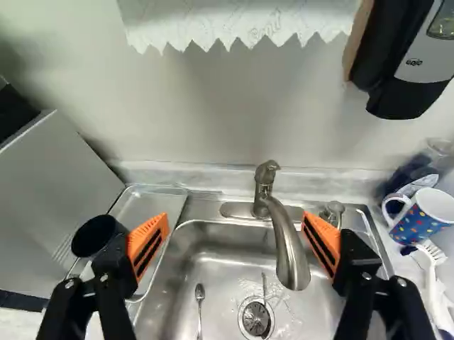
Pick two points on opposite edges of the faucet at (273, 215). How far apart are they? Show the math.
True size ≈ 24.0 cm
Edges: (258, 165), (296, 290)
Apparent size = √((296 - 258)² + (290 - 165)²) = 131 px
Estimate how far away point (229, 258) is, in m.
0.621
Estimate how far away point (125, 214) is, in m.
0.564
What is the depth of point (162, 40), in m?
0.154
